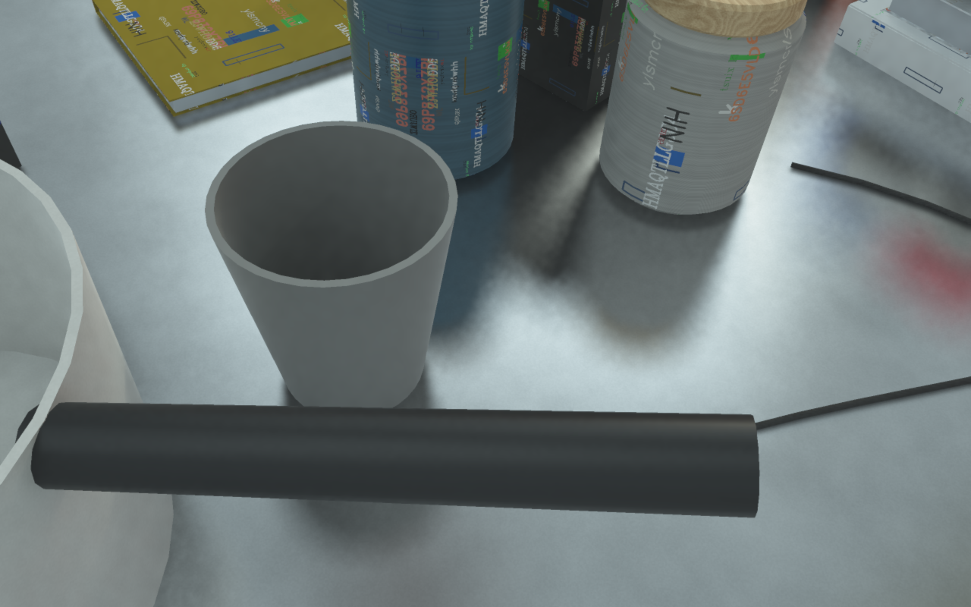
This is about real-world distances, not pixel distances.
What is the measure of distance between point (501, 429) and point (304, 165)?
18.0cm

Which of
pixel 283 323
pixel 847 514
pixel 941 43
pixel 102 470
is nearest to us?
pixel 102 470

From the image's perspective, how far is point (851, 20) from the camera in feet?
1.757

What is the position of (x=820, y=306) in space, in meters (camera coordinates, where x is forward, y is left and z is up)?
(0.393, -0.159, -0.002)

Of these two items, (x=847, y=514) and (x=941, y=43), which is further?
(x=941, y=43)

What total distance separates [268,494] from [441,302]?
20.0 cm

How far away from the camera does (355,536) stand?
0.307 m

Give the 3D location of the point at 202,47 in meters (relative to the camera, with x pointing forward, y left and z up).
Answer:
(0.498, 0.171, 0.154)

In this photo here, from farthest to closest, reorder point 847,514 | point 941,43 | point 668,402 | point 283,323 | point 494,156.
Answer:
point 941,43, point 494,156, point 668,402, point 847,514, point 283,323

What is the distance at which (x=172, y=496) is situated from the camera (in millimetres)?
314

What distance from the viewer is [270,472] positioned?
0.187 metres

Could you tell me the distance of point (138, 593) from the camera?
273 mm

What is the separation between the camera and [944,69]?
19.60 inches

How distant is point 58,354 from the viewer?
0.344 m

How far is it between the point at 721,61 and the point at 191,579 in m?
0.296

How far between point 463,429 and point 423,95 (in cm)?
24.9

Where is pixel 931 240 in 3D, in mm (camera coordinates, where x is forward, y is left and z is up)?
(427, -230, 33)

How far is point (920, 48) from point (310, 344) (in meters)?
0.426

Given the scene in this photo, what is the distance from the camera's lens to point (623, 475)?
17.2 centimetres

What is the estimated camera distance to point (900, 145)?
48.0 centimetres

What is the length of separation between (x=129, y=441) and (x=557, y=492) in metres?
0.101
